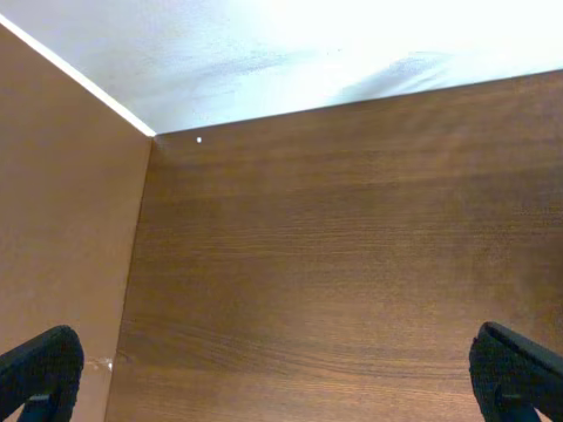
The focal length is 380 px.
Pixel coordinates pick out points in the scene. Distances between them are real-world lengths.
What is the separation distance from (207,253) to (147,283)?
0.12m

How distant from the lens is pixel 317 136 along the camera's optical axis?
63.8 centimetres

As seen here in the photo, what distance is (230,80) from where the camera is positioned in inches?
23.56

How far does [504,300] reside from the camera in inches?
18.28

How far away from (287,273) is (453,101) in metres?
0.36

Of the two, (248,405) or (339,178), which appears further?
(339,178)

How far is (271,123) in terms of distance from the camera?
678 millimetres

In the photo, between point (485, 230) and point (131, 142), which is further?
point (131, 142)

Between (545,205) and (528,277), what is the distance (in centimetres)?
9.8

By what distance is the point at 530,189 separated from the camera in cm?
49.6

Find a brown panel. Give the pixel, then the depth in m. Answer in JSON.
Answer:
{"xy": [17, 211], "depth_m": 0.516}

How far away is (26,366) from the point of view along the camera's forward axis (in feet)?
0.22

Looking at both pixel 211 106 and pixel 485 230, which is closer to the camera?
pixel 485 230

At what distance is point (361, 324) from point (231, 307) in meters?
0.20

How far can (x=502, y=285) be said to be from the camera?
47.1 cm

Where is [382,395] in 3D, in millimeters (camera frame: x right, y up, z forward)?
(128, -233, 476)

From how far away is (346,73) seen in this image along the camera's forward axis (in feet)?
1.87

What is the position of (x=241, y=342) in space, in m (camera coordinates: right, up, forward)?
(-0.060, -0.195, 0.563)
